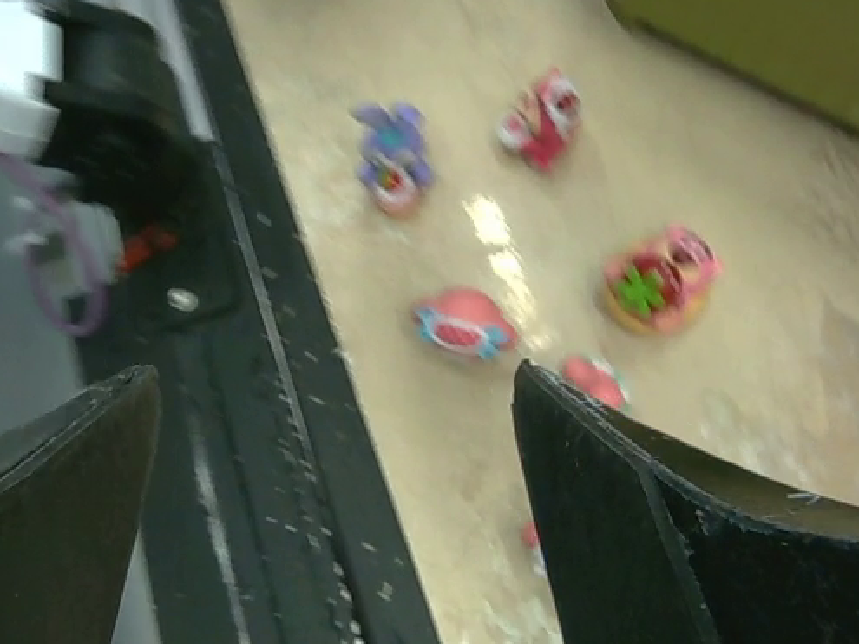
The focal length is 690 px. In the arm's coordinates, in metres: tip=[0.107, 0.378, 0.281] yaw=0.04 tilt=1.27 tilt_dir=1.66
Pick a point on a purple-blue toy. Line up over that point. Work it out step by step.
Purple-blue toy: at (391, 157)
Where the gripper would land: (421, 498)
Gap right in the picture ≈ -0.004 m
Gap up in the picture ≈ 0.190 m
Picture right, in the arm's axes = (cos(yaw), sin(yaw)) = (cos(0.04), sin(0.04)) = (0.999, 0.040)
Picture up, in the arm's axes = (-sin(yaw), cos(yaw)) = (-0.040, 0.999)
Move = gap right * picture right + gap up * picture up = -0.004 * (0.999, 0.040) + 0.190 * (-0.040, 0.999) = (-0.012, 0.190) m
Goal = tip + move = (0.107, 0.378) + (-0.012, 0.190) = (0.095, 0.568) m
Distance to move = sqrt((-0.012)^2 + 0.190^2) = 0.190 m
Already lined up (within 0.02 m)? 0.190 >= 0.02, so no
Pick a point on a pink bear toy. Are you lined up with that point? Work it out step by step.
Pink bear toy: at (660, 282)
Where the gripper would land: (421, 498)
Gap right in the picture ≈ 0.131 m
Gap up in the picture ≈ 0.098 m
Picture right, in the arm's axes = (cos(yaw), sin(yaw)) = (cos(0.04), sin(0.04)) = (0.999, 0.040)
Picture up, in the arm's axes = (-sin(yaw), cos(yaw)) = (-0.040, 0.999)
Move = gap right * picture right + gap up * picture up = 0.131 * (0.999, 0.040) + 0.098 * (-0.040, 0.999) = (0.127, 0.103) m
Goal = tip + move = (0.107, 0.378) + (0.127, 0.103) = (0.234, 0.481) m
Distance to move = sqrt(0.127^2 + 0.103^2) = 0.164 m
Lined up (within 0.02 m)? 0.164 >= 0.02, so no
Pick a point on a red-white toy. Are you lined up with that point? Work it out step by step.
Red-white toy: at (538, 118)
Where the gripper would land: (421, 498)
Gap right in the picture ≈ 0.083 m
Gap up in the picture ≈ 0.206 m
Picture right, in the arm's axes = (cos(yaw), sin(yaw)) = (cos(0.04), sin(0.04)) = (0.999, 0.040)
Picture up, in the arm's axes = (-sin(yaw), cos(yaw)) = (-0.040, 0.999)
Move = gap right * picture right + gap up * picture up = 0.083 * (0.999, 0.040) + 0.206 * (-0.040, 0.999) = (0.075, 0.209) m
Goal = tip + move = (0.107, 0.378) + (0.075, 0.209) = (0.182, 0.587) m
Distance to move = sqrt(0.075^2 + 0.209^2) = 0.222 m
Lined up (within 0.02 m)? 0.222 >= 0.02, so no
